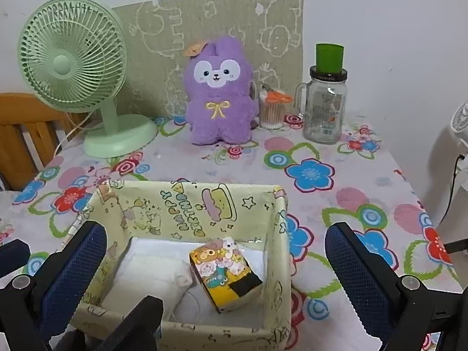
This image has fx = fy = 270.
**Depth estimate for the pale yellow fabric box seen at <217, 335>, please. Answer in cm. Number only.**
14.1

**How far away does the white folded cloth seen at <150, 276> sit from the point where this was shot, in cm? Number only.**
25.1

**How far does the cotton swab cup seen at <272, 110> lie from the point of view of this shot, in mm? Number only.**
545

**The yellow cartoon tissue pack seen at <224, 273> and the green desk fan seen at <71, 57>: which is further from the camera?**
green desk fan

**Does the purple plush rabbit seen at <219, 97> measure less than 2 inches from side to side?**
No

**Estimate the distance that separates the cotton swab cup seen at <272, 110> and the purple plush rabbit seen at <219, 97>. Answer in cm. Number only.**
11.8

